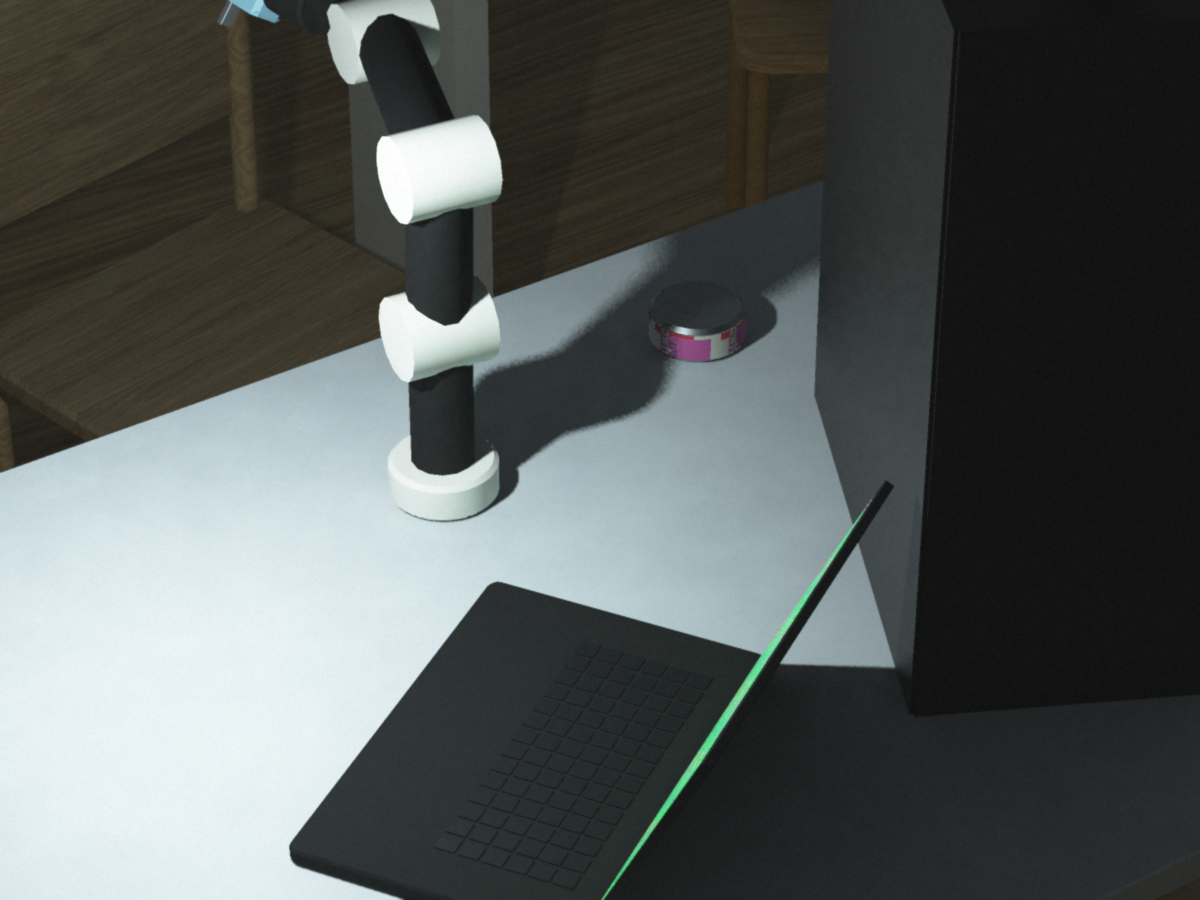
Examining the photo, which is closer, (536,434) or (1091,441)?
(1091,441)

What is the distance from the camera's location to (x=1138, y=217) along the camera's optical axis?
2.585 m

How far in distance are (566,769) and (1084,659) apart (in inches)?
16.05

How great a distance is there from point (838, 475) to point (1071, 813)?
1.478ft

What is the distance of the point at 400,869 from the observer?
267.2cm

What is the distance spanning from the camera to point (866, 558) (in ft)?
9.761

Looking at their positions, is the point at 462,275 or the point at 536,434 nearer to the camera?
the point at 462,275

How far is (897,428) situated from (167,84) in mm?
1497

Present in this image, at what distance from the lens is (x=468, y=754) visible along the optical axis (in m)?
2.776

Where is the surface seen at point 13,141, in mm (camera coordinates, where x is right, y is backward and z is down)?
(-625, -3922, -329)

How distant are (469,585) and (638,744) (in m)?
0.251

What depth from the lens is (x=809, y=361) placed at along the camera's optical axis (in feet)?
10.573

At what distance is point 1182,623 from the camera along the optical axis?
2809 mm

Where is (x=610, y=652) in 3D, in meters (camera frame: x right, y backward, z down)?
(0.008, -2.873, 0.158)

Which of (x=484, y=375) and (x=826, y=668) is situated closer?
(x=826, y=668)

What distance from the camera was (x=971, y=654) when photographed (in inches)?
110.27

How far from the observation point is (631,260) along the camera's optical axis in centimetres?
335.5
